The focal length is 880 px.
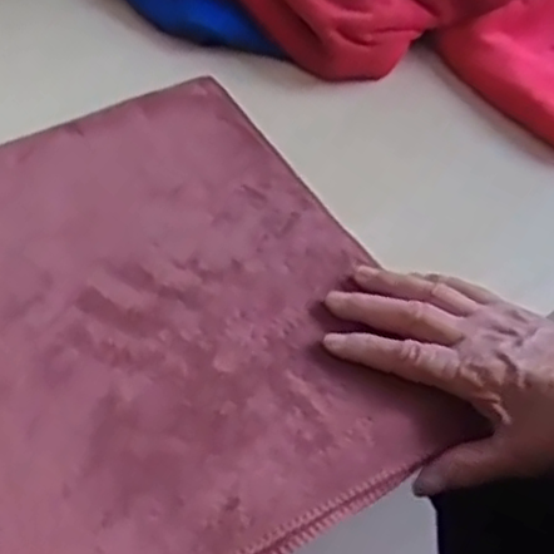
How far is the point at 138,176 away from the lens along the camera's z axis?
0.56m

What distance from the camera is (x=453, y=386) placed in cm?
45.5

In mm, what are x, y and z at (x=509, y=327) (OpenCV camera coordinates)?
(124, 27, 471)

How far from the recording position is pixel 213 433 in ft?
1.44

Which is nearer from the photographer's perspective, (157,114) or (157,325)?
(157,325)

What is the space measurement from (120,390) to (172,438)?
1.51 inches

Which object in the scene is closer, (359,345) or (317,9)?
(359,345)

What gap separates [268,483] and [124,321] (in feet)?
0.40

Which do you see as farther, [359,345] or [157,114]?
[157,114]

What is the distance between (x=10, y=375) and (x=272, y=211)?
7.25 inches

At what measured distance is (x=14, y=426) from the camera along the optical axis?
431 millimetres

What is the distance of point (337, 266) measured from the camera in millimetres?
518

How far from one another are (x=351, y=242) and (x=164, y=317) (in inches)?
4.82

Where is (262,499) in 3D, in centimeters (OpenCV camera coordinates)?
(-0.7, 10.5, 42.0)

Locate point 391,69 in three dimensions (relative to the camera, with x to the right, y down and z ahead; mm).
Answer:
(87, -157, 660)

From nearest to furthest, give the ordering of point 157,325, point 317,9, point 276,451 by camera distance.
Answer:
point 276,451
point 157,325
point 317,9

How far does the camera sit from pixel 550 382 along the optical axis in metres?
0.44

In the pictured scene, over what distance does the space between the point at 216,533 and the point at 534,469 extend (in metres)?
0.17

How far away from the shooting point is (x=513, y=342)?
0.46 m

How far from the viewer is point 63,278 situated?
496 mm

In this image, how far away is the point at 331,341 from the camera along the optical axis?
472 mm

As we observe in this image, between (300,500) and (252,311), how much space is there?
11.3 cm

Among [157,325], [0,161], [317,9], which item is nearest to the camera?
[157,325]
